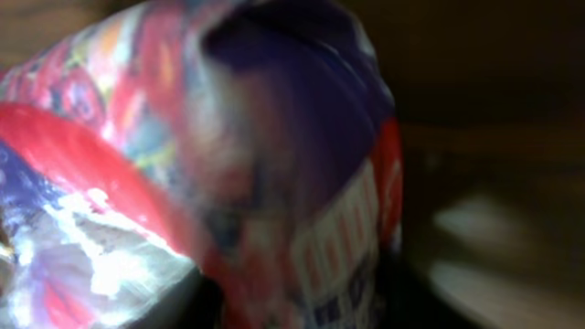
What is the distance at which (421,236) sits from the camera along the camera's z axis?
87 mm

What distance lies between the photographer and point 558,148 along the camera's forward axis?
63 mm

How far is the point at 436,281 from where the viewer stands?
3.51 inches

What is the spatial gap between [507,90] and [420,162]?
2.5 centimetres

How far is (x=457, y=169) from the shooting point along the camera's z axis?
0.245ft

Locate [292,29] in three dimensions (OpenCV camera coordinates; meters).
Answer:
(0.001, -0.035, 0.078)

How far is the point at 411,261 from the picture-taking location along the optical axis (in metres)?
0.091

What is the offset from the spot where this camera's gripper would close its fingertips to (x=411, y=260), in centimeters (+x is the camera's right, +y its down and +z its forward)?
(3.8, -0.5, -0.4)

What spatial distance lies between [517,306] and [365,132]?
0.062 m

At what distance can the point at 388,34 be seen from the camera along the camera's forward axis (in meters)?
0.069

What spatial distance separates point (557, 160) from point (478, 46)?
1.19 inches

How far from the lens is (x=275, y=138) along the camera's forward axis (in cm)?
7.1

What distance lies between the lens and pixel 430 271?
0.294 feet

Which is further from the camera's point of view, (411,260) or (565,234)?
(411,260)

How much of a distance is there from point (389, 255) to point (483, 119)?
4.3 cm

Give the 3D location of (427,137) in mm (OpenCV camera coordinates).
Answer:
(35, -7, 75)

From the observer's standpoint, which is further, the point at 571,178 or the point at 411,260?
the point at 411,260

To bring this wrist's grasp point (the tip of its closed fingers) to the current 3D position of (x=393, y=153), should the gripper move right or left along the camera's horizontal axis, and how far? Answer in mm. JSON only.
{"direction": "right", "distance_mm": 29}

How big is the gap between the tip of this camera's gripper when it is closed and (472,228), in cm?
5.4

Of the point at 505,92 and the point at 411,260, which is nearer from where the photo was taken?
the point at 505,92

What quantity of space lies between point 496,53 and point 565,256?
5.2 centimetres

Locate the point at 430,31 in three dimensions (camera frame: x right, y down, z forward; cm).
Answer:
(3.1, -2.9, 6.5)

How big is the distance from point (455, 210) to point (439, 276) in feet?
0.078

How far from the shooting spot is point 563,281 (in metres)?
0.073
